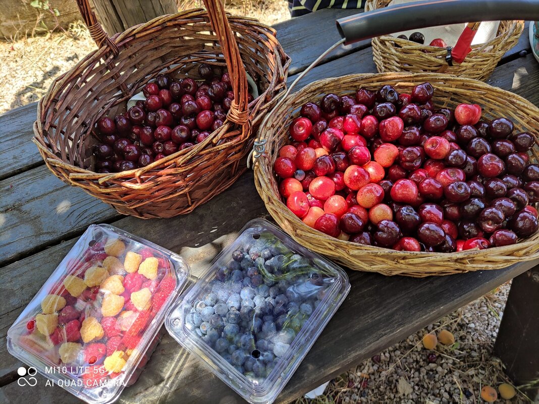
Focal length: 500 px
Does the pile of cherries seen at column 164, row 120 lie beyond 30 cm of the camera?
Yes.
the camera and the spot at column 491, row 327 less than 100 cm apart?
Yes.
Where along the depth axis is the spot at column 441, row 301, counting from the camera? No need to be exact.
~51 cm.
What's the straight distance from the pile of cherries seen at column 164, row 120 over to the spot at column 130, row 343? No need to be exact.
~28 cm.
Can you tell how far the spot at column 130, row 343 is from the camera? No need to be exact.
~49 cm.
